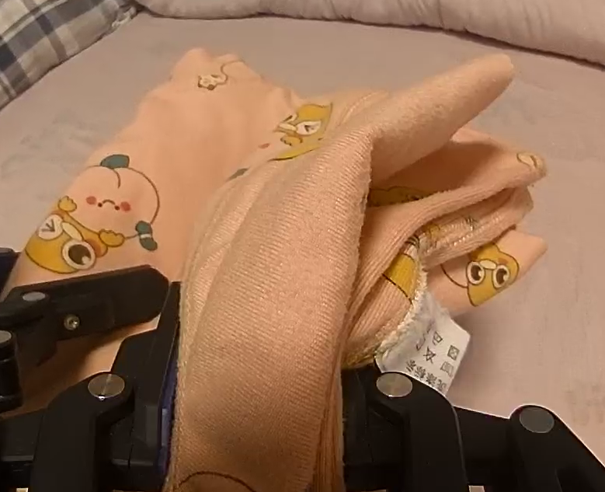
> By what amount is pixel 554,249 deeper than pixel 373,284?
Approx. 6.4 in.
> Now find how far pixel 554,249 is from the white care label at 436,352.
Approx. 7.3 in.
> what depth is pixel 304,430 at
Approx. 3.0 in.
> How far away does the white care label at 436,352 sit from the point where this was shot?
Approx. 5.0 in.
